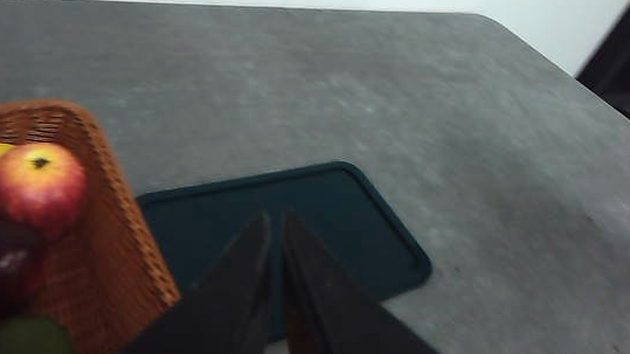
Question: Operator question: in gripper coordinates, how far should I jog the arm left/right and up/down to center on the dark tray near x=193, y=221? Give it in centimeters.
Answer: Shift 7.8 cm left and 20.7 cm down.

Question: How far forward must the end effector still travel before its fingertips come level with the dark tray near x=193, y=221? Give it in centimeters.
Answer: Close to 31.6 cm.

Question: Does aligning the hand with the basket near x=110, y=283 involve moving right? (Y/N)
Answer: N.

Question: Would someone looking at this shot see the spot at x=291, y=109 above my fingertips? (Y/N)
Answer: Y.

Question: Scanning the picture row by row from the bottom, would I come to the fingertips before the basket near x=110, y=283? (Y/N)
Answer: N.

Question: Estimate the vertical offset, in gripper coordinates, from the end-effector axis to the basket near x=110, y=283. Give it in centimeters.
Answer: It's 19.3 cm down.

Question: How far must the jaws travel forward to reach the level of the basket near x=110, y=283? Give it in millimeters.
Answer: 215 mm from the fingertips.

